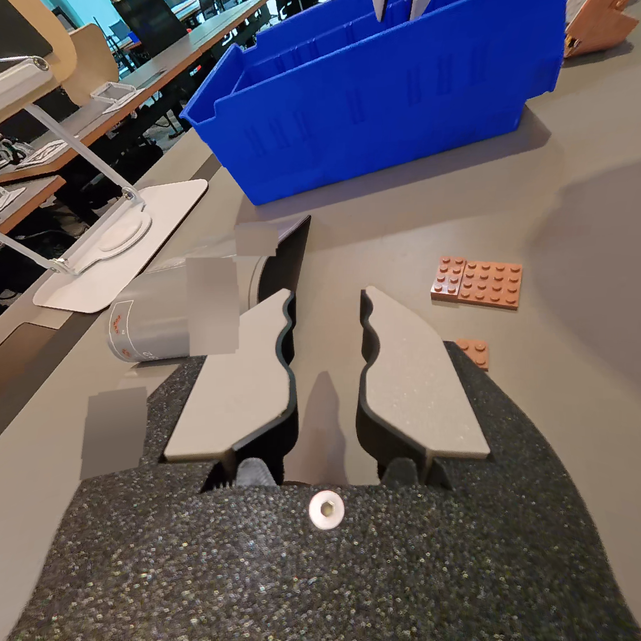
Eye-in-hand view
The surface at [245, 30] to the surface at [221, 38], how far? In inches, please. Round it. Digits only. 13
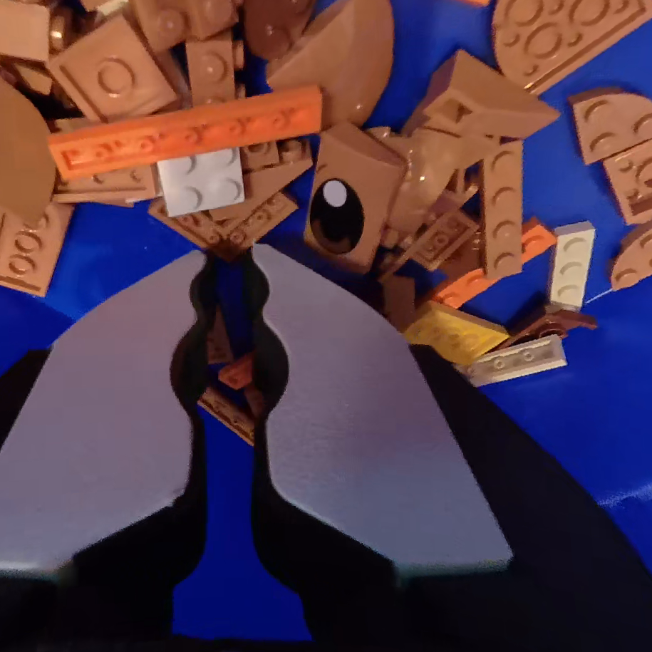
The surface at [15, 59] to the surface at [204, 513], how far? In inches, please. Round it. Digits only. 3
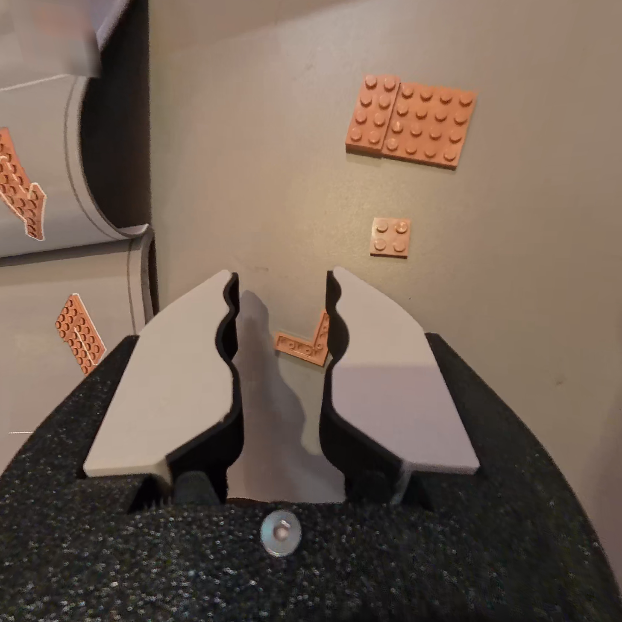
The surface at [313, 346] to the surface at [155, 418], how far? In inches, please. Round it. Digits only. 4
